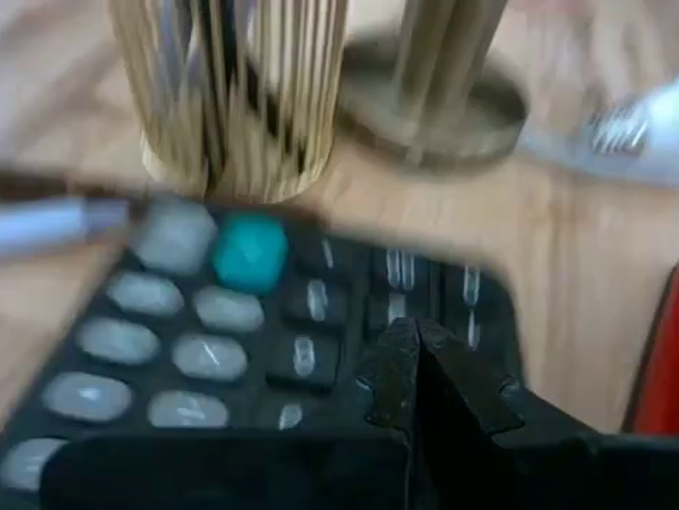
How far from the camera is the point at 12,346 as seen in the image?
131 mm

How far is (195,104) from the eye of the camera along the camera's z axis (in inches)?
5.54

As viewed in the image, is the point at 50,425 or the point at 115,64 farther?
the point at 115,64

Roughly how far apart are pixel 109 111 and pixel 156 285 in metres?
0.110

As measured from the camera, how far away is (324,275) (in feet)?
0.442

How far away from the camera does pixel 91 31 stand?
0.232 meters

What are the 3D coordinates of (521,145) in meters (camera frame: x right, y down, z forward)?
(0.090, -0.054, 0.224)

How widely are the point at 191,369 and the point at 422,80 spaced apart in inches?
6.18

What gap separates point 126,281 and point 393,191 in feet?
0.358

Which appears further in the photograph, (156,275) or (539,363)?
(539,363)

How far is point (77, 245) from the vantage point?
153 millimetres

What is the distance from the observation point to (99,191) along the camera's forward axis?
0.522 ft

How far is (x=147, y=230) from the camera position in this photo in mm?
142

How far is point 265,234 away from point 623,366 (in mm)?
130

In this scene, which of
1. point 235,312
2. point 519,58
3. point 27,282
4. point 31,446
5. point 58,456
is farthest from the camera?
point 519,58

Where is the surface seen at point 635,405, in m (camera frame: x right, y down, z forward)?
(0.097, 0.049, 0.144)

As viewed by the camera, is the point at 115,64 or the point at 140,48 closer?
the point at 140,48

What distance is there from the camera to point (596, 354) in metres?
0.155

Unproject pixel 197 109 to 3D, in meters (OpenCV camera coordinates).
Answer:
(-0.043, -0.044, 0.142)

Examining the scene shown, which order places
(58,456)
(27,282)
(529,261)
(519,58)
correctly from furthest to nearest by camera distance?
(519,58)
(529,261)
(27,282)
(58,456)

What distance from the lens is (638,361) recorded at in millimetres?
156

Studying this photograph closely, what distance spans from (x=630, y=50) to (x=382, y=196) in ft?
0.835

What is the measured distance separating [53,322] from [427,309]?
0.110 m
